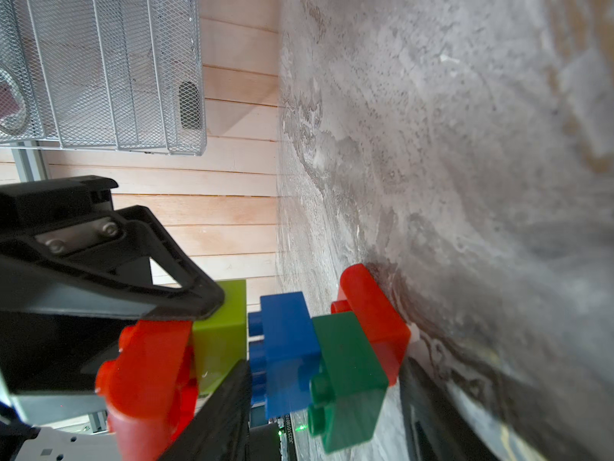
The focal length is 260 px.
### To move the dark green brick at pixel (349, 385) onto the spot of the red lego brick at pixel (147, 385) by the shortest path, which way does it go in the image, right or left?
left

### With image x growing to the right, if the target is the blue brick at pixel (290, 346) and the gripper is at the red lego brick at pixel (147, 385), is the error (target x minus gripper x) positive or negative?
positive

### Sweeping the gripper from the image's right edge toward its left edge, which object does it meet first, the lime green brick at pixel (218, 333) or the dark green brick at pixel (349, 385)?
the dark green brick

